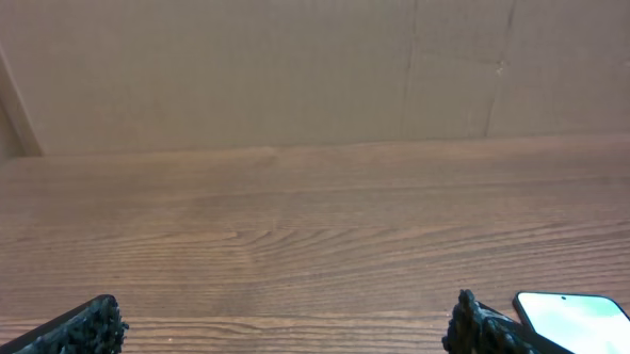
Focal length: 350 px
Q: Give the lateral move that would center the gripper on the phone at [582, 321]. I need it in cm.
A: right: 22.7
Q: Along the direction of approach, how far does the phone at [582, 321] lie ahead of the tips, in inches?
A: 4.9
